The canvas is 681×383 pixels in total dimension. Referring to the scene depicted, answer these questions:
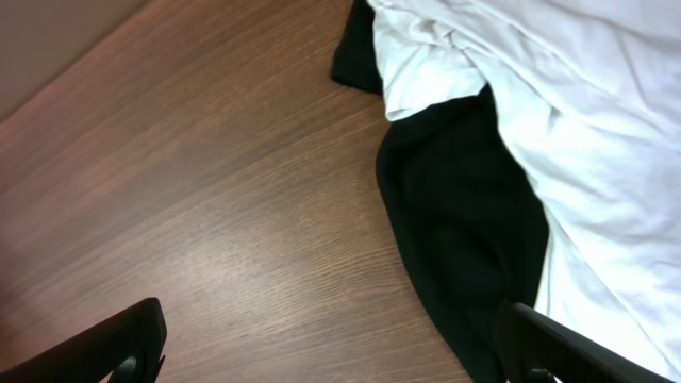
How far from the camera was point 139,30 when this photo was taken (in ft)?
1.275

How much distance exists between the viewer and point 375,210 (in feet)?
0.918

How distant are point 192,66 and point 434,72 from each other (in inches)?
10.06

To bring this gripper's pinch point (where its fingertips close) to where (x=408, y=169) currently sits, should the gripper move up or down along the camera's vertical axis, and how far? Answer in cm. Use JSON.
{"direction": "up", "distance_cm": 5.0}

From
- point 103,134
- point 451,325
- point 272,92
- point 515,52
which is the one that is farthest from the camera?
point 103,134

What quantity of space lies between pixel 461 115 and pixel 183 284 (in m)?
0.298

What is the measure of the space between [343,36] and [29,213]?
0.452 meters

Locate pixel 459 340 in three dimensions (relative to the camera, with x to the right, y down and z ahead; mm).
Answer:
(84, 104, 237)

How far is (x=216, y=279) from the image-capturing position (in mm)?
328

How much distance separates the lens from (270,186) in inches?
12.40

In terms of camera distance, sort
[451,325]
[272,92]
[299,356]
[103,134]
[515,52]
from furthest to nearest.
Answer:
[103,134]
[272,92]
[299,356]
[451,325]
[515,52]

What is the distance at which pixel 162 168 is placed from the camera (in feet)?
1.188

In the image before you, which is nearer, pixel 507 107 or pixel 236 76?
pixel 507 107

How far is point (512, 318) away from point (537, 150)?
0.174m

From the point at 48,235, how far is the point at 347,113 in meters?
0.402

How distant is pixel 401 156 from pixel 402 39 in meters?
0.089

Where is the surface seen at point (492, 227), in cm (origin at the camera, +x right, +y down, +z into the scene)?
(10.7, 2.5, 23.7)

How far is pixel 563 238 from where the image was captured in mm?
225

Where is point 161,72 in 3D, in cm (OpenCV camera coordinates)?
(-19.1, -12.8, 37.3)

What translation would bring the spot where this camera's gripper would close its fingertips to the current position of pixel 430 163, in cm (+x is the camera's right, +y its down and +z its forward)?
(6.6, -5.4, 14.8)

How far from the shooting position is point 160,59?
14.74 inches

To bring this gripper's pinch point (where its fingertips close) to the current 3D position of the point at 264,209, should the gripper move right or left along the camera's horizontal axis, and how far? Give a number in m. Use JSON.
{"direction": "left", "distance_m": 0.066}

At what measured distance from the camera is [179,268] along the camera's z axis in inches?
13.55

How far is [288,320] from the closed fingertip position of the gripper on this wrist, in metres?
0.222

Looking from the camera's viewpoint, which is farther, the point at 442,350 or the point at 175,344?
the point at 175,344

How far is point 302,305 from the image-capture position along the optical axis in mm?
295

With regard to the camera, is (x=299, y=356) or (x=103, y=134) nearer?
(x=299, y=356)
